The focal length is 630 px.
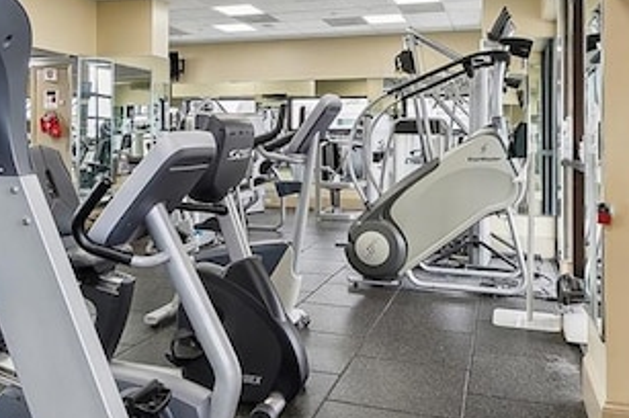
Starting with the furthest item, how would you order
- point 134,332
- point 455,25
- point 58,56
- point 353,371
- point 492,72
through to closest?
1. point 455,25
2. point 58,56
3. point 492,72
4. point 134,332
5. point 353,371

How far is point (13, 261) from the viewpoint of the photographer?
0.94m

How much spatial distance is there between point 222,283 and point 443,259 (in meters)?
3.50

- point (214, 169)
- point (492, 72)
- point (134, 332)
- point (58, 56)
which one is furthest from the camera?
point (58, 56)

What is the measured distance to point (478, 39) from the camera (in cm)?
1093

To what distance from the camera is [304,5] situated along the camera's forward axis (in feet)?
29.2

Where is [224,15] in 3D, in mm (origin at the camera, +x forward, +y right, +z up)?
(9553, -1409, 3018)

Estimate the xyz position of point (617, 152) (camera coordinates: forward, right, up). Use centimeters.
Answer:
(234, 109, 21)

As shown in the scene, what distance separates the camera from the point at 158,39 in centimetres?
871

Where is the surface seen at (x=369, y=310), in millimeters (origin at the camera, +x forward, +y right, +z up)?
(4551, 380, -701)

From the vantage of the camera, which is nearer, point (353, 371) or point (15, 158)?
point (15, 158)

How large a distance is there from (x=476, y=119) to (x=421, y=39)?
0.79 m

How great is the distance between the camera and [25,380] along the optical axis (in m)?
0.95

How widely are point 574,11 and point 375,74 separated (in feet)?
23.9

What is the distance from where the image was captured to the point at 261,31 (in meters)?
10.9

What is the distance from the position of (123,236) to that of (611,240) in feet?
5.73

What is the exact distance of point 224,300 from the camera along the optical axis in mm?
2762

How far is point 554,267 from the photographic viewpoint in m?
5.68

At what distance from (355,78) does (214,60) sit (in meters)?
2.86

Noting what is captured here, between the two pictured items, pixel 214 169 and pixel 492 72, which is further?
pixel 492 72

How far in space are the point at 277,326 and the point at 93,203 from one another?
4.10 ft

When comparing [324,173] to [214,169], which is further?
[324,173]

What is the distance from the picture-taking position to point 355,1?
28.6ft
